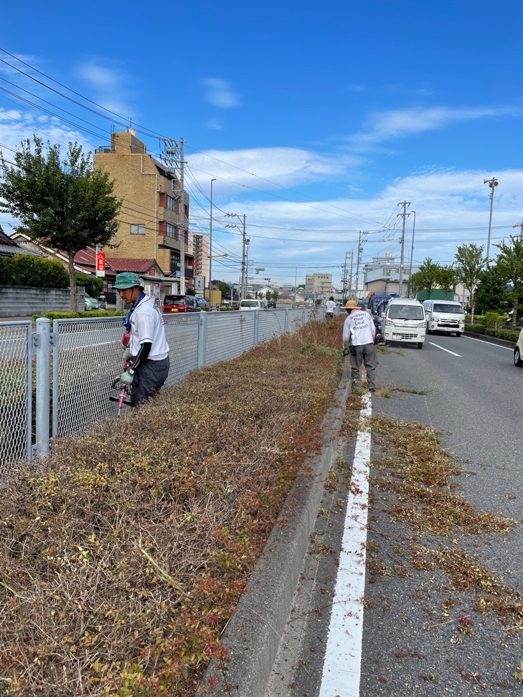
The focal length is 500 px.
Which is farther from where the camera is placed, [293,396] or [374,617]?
[293,396]

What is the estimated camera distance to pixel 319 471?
4.11 meters

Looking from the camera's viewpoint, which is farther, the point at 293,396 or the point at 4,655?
the point at 293,396

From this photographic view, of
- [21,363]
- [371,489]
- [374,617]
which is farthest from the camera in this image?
[371,489]

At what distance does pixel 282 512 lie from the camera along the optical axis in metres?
3.16

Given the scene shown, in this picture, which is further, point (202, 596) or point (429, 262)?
point (429, 262)

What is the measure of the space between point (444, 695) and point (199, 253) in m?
75.8

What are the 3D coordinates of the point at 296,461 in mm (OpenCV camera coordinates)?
(268, 868, 3809)

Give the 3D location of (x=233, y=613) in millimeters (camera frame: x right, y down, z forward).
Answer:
(-121, 1127, 2107)

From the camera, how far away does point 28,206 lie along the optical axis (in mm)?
20938

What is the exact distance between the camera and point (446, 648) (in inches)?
92.7

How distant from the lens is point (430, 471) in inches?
183

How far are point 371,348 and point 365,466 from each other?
3906mm

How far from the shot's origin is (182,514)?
2.52m

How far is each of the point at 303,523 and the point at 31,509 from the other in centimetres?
161

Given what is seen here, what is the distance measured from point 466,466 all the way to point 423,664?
307 centimetres

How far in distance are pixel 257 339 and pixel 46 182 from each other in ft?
43.4

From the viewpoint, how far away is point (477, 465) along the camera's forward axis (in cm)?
507

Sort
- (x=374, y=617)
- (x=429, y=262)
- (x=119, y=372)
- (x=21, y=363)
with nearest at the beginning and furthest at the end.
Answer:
1. (x=374, y=617)
2. (x=21, y=363)
3. (x=119, y=372)
4. (x=429, y=262)

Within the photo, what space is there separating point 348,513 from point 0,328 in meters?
2.81

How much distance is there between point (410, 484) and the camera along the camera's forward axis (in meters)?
4.39

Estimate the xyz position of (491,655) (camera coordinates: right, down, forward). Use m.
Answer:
(1.07, 1.43, 2.31)

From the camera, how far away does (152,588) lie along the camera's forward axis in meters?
2.03
